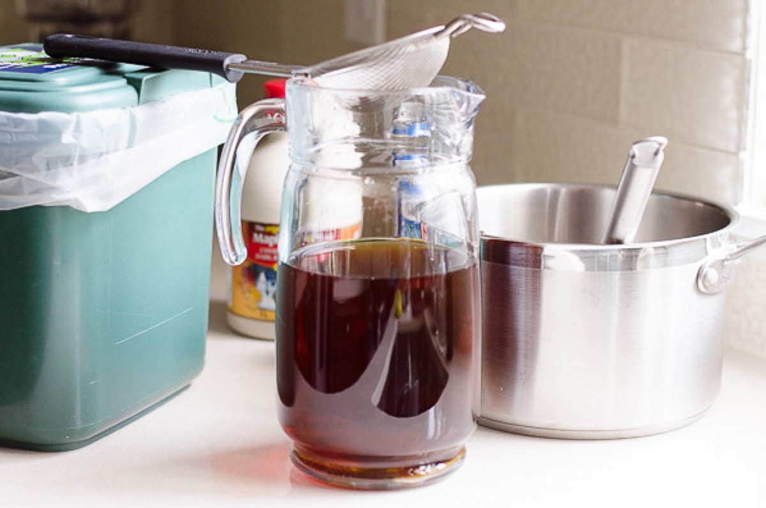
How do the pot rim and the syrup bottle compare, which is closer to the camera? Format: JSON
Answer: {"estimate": "pot rim"}
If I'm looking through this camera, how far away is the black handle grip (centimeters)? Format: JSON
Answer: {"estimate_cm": 114.1}
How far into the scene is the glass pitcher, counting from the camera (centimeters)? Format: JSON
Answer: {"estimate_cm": 105.8}
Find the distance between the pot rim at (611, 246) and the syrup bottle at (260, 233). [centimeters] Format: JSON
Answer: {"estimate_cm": 32.3}
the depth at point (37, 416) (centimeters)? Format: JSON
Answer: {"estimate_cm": 113.4}
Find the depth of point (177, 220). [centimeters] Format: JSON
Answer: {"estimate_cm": 119.7}
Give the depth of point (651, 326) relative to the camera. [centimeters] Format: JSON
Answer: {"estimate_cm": 113.9}
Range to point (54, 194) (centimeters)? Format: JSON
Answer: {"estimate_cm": 108.7}
